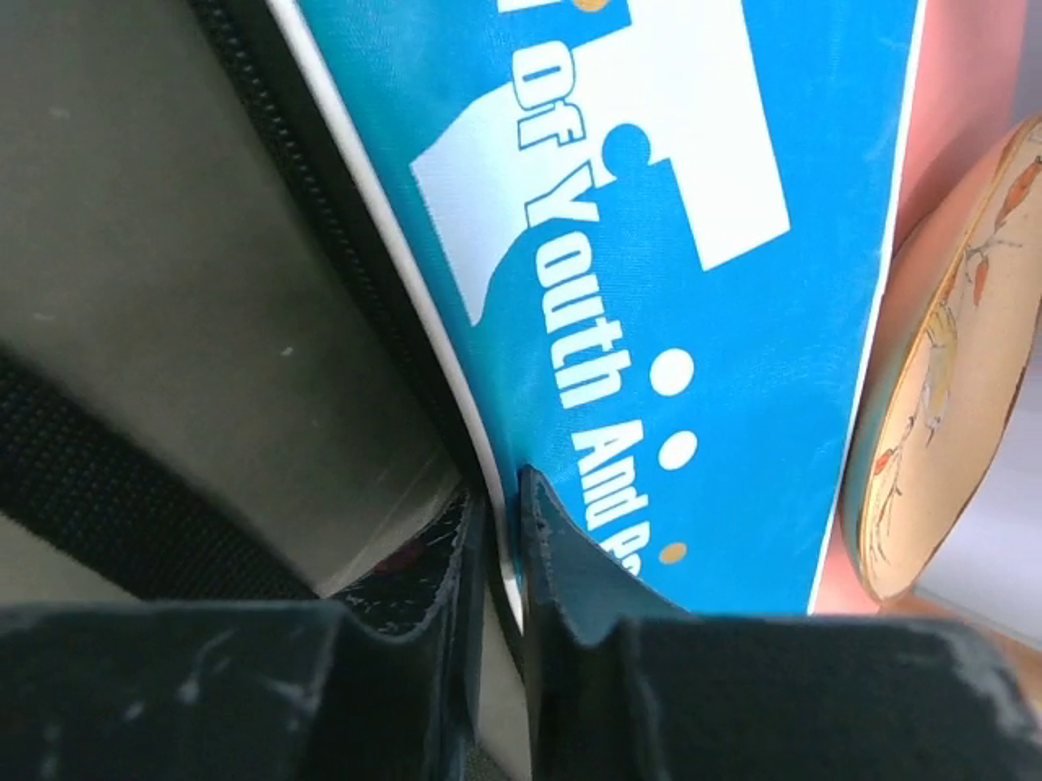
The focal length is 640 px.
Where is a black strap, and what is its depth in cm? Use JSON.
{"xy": [82, 487], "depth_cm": 9.9}
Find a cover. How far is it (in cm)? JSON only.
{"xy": [630, 199], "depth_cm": 13.6}
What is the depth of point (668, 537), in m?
0.180
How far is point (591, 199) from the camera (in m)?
0.131
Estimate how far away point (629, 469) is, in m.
0.162
